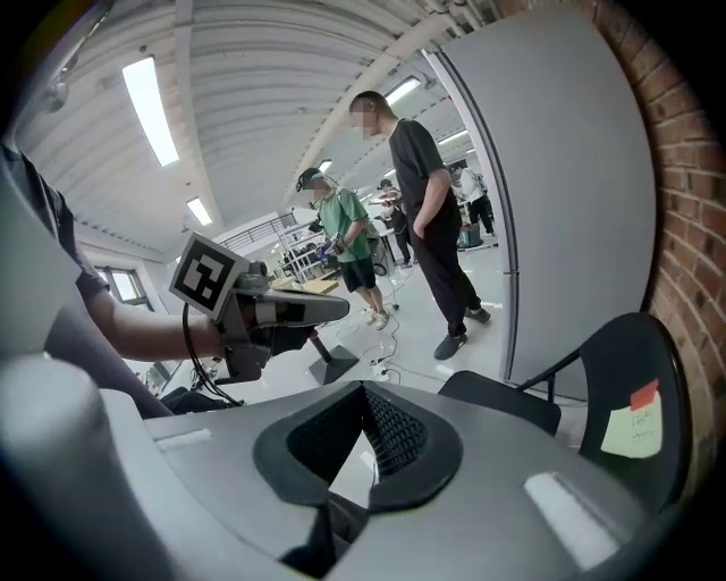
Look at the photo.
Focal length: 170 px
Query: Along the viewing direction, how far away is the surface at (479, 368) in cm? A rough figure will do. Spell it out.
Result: eighty-nine centimetres
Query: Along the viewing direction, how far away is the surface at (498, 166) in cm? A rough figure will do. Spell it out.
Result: thirty-six centimetres
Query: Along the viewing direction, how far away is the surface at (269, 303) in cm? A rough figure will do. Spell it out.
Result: sixteen centimetres
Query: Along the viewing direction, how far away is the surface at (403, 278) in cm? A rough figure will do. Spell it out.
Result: two hundred eighty-one centimetres
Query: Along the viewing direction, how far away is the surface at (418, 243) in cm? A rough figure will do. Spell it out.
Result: eighty-seven centimetres
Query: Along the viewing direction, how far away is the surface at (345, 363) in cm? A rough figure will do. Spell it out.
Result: one hundred forty-six centimetres
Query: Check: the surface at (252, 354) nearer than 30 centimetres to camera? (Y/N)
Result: Y
